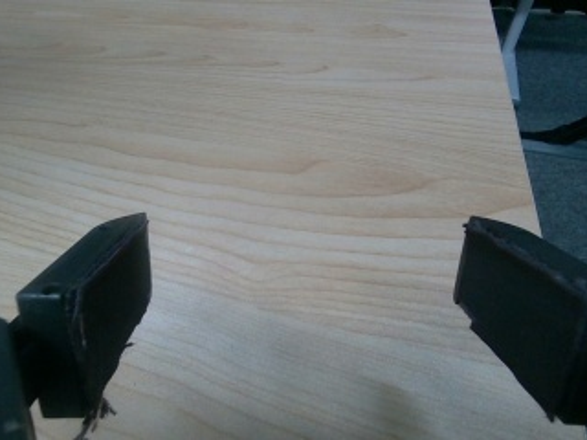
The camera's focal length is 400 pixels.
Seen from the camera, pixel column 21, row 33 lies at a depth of 31.2 cm.
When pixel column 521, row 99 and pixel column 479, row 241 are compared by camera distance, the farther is pixel column 521, row 99.
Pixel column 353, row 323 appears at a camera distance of 13.4 cm.
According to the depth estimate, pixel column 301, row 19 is 31.9 cm from the camera.
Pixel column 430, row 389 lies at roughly 11.9 cm from the camera.
